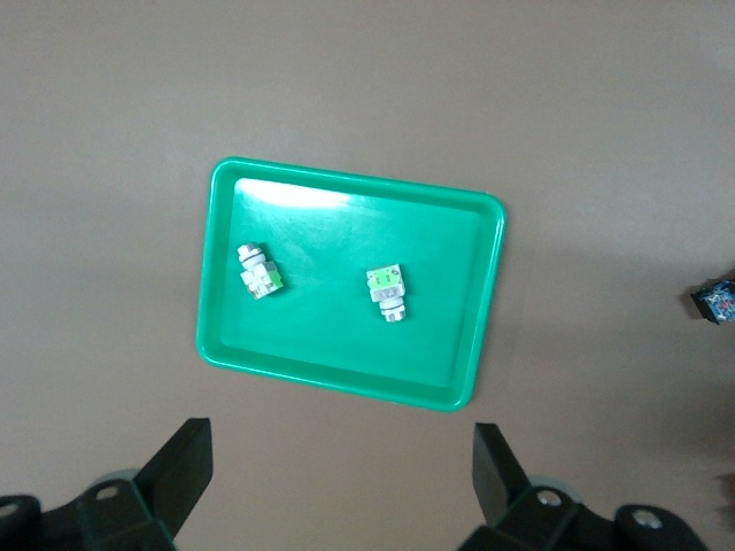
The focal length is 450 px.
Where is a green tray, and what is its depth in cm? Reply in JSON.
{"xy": [327, 226], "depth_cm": 52.9}
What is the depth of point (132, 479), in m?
0.12
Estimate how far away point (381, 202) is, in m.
0.52
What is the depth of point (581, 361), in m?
0.52
